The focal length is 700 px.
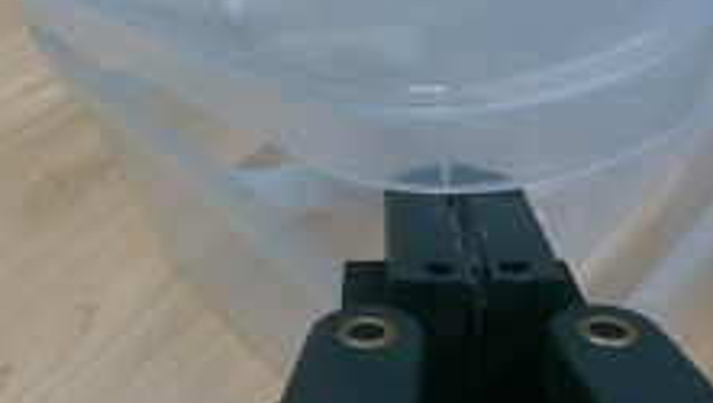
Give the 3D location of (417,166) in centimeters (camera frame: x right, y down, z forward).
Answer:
(1.0, -0.6, 11.4)

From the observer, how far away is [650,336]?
0.243 feet

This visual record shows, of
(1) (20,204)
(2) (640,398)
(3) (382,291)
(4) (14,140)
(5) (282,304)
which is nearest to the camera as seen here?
(2) (640,398)

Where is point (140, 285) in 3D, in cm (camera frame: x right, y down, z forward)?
(-7.8, 3.1, 25.8)

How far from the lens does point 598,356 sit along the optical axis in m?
0.071

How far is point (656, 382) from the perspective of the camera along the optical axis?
0.066 meters

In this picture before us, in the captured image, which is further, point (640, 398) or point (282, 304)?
point (282, 304)

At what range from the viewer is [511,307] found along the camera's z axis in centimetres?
8.4

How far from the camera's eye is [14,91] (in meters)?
0.345

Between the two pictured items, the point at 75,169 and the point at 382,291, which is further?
the point at 75,169

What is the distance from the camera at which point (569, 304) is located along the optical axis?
0.283 feet

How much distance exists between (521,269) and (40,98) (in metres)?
0.309

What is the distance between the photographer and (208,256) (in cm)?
22.8

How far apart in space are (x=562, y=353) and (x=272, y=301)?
0.146 metres

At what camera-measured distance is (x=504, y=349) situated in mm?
85

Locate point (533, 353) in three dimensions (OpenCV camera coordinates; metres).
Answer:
(0.022, 0.019, 0.085)

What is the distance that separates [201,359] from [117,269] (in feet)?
0.181

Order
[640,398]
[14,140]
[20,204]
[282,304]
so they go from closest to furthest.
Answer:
1. [640,398]
2. [282,304]
3. [20,204]
4. [14,140]

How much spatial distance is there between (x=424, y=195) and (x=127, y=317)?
0.168 metres

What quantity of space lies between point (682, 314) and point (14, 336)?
22.9cm

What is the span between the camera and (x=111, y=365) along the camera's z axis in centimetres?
23.6

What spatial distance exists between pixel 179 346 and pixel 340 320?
0.172 metres
